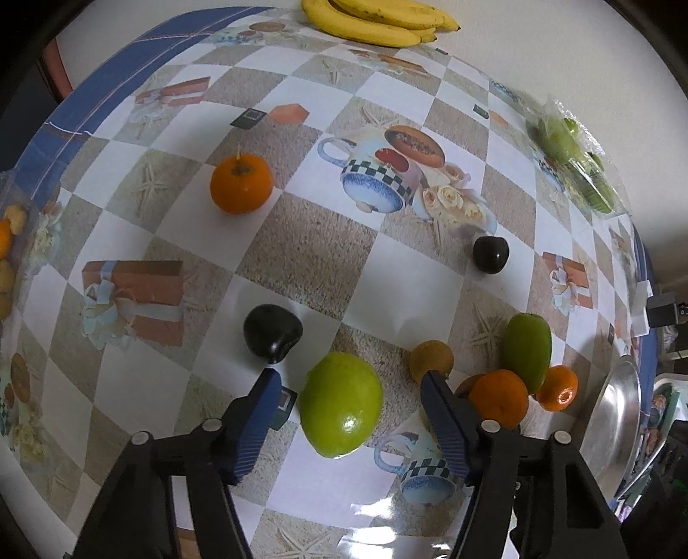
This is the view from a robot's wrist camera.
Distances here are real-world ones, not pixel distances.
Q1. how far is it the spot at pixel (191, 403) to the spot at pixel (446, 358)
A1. I get 14.2 cm.

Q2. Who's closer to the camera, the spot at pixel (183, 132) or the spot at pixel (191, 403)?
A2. The spot at pixel (191, 403) is nearer.

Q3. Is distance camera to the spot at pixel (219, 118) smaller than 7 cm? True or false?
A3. False

